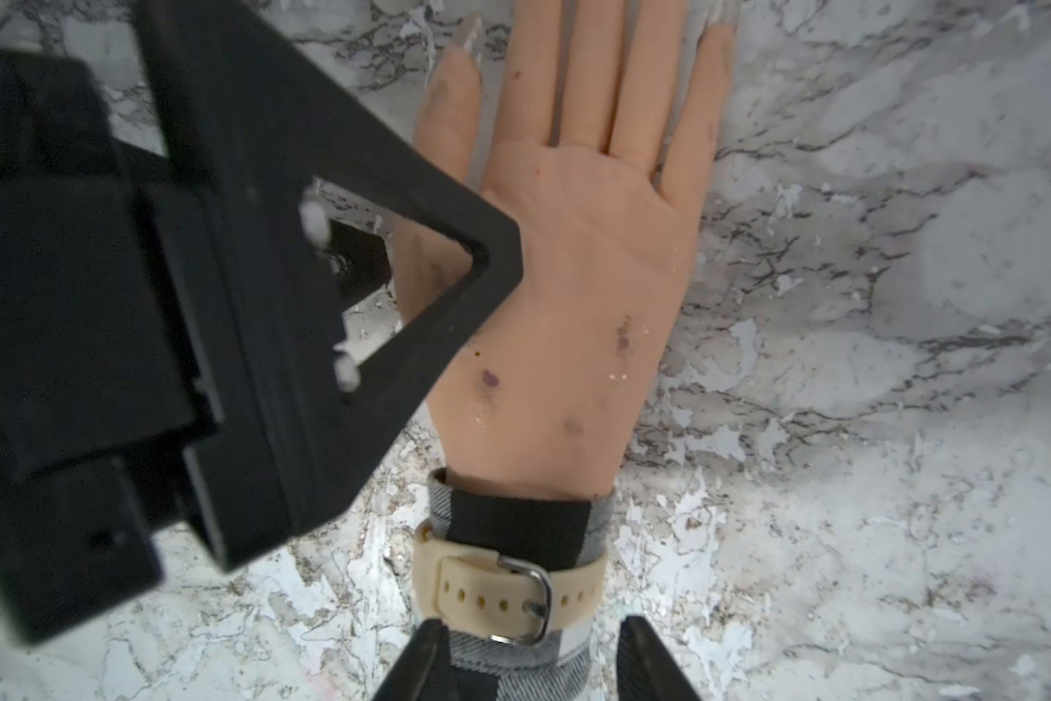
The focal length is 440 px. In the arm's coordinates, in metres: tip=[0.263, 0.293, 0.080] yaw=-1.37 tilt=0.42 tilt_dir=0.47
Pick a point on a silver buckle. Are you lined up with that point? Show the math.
Silver buckle: pixel (515, 566)
Where the gripper would land: (531, 606)
Gap right in the image ≈ -0.004 m
Gap up in the image ≈ 0.009 m
Image right, in the arm's axes = (cos(yaw), sin(yaw)) = (cos(-1.37), sin(-1.37)) = (0.199, -0.980)
Image up, in the arm's axes = (-sin(yaw), cos(yaw)) = (0.980, 0.199)
Move = gap right * image right + gap up * image up = -0.004 * (0.199, -0.980) + 0.009 * (0.980, 0.199) = (0.008, 0.006) m
New position = tip + move = (0.263, 0.293) + (0.008, 0.006) = (0.271, 0.299) m
Distance to move = sqrt(0.008^2 + 0.006^2) = 0.010 m
Lined up (within 0.02 m)? 0.010 < 0.02, so yes
